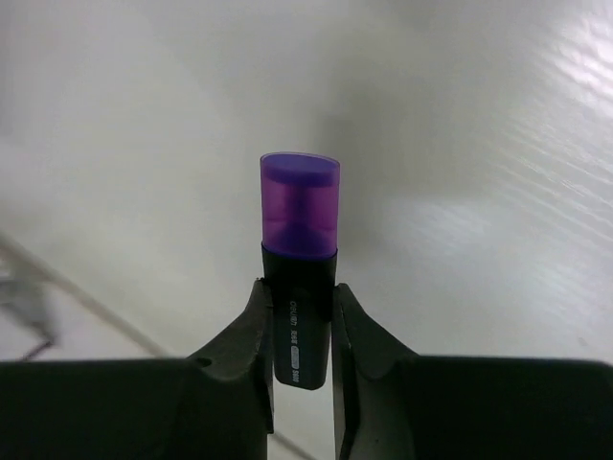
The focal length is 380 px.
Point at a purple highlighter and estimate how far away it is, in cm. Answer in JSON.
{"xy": [301, 182], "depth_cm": 11.4}
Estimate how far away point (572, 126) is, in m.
0.144
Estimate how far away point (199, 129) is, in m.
0.221
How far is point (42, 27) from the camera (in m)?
0.238
